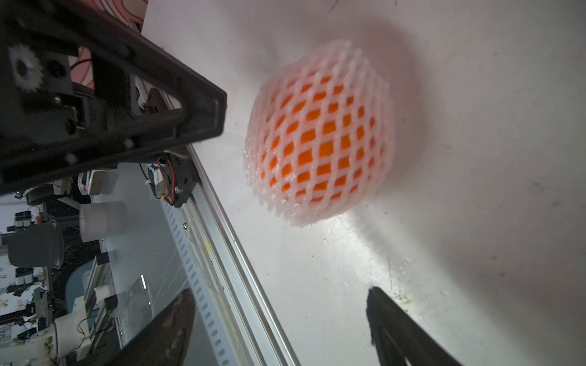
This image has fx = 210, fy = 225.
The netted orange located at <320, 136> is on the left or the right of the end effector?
right
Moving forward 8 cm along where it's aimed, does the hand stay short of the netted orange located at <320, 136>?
no
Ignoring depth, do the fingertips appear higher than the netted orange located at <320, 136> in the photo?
no
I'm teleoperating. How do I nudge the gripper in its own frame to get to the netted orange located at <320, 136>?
1.6 cm right, 6.3 cm up and 3.2 cm forward
